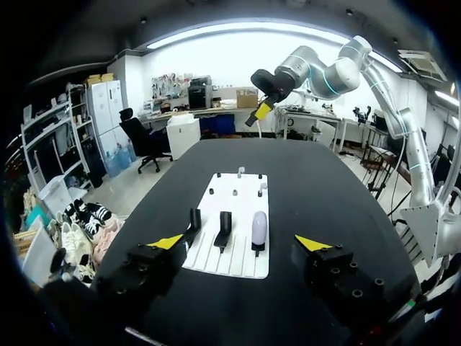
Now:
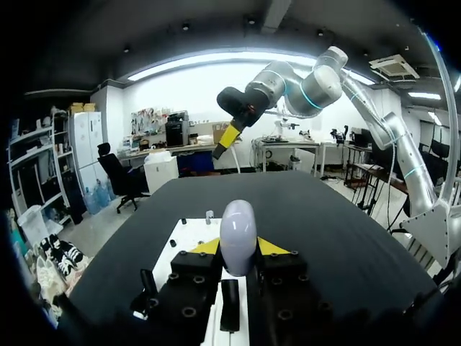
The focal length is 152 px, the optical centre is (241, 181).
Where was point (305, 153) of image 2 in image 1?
[326, 125]
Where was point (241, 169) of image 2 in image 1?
[262, 133]
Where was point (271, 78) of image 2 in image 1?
[297, 64]
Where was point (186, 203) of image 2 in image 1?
[217, 162]
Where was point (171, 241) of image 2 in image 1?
[210, 189]
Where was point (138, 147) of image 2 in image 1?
[159, 110]
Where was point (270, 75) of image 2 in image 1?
[297, 60]
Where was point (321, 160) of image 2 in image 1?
[341, 135]
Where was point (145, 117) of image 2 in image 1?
[167, 82]
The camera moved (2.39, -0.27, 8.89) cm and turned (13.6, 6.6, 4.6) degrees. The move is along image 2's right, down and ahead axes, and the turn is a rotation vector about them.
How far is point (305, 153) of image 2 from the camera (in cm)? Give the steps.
Match in image 1: (326, 125)
Lens distortion: too large to triangulate
Estimated depth ≈ 269.2 cm
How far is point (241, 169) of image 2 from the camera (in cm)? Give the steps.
Match in image 1: (262, 133)
Lens distortion: small
With the camera's turn undone = (262, 133) rotated by (-13.6, -6.6, -4.6) degrees = (241, 170)
Disparity in y = 170 - 169 = 1 px, too small to triangulate
Estimated depth ≈ 315.3 cm
